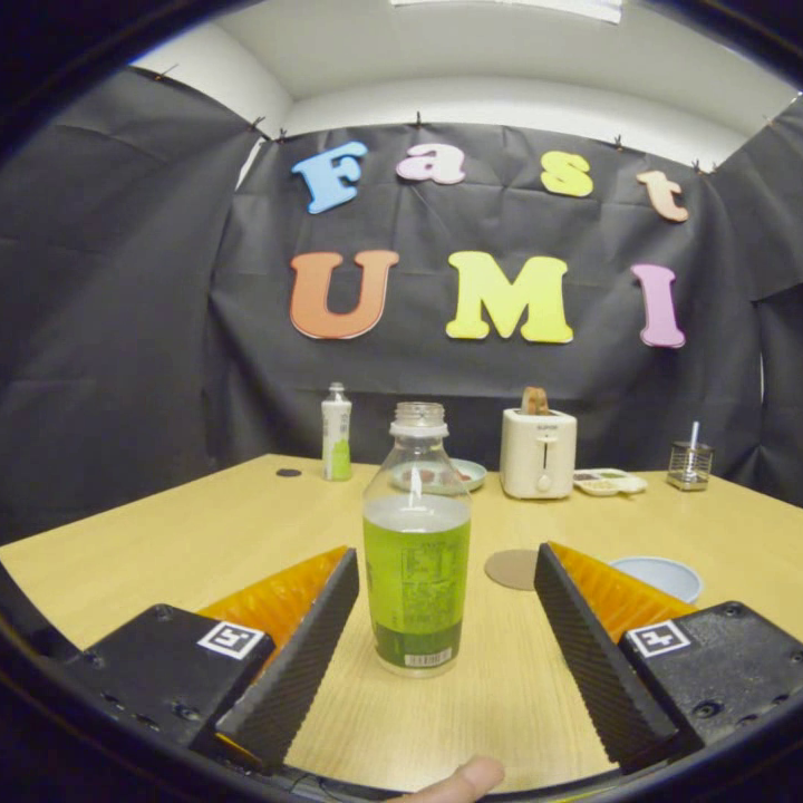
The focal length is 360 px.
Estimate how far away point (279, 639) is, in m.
0.071
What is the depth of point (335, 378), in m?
0.904
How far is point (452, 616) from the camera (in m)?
0.174
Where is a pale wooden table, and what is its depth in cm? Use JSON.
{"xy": [195, 535], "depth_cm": 33.2}
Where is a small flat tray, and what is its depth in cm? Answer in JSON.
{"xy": [609, 482], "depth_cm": 65.6}
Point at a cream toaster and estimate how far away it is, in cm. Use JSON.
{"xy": [538, 452], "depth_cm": 59.5}
